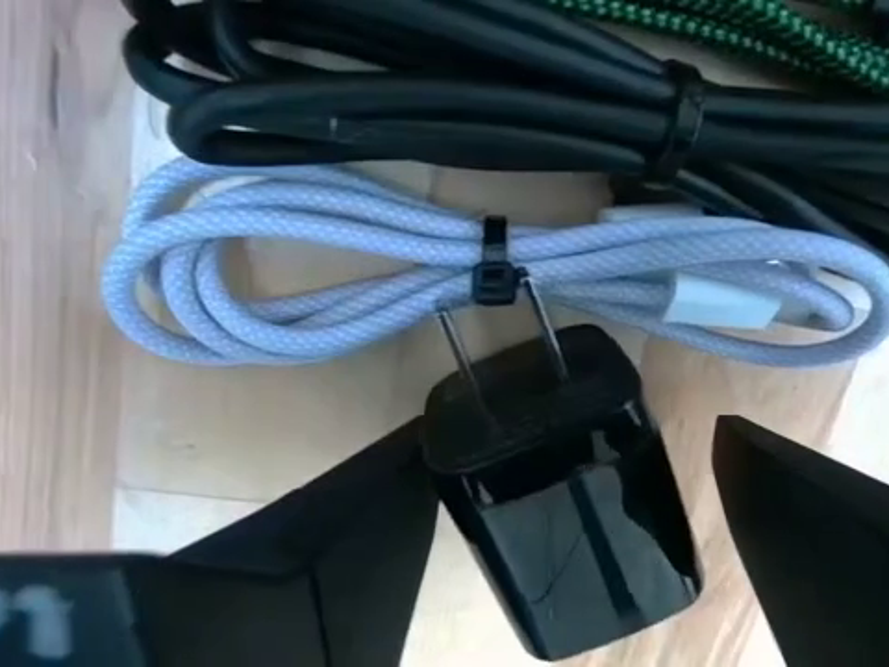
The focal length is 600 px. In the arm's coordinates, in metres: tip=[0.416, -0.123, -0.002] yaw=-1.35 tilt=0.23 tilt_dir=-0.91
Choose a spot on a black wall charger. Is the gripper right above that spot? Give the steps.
Black wall charger: pixel (560, 471)
Spot straight below the gripper: (581, 444)
Error right in the image ≈ -0.011 m
Error up in the image ≈ 0.008 m (as if seen from straight overhead; perspective puts the point's pixel below the landing spot)
Image right, in the arm's axes = (cos(yaw), sin(yaw)) = (cos(-1.35), sin(-1.35)) = (0.219, -0.976)
Image up, in the arm's axes = (-sin(yaw), cos(yaw)) = (0.976, 0.219)
Move = error right · image right + error up · image up = -0.011 · (0.219, -0.976) + 0.008 · (0.976, 0.219) = (0.005, 0.012) m
Target = tip + move = (0.416, -0.123) + (0.005, 0.012) = (0.421, -0.111) m
Distance to move = √(0.005² + 0.012²) = 0.013 m
Lined up (within 0.02 m)? 0.013 < 0.02, so yes
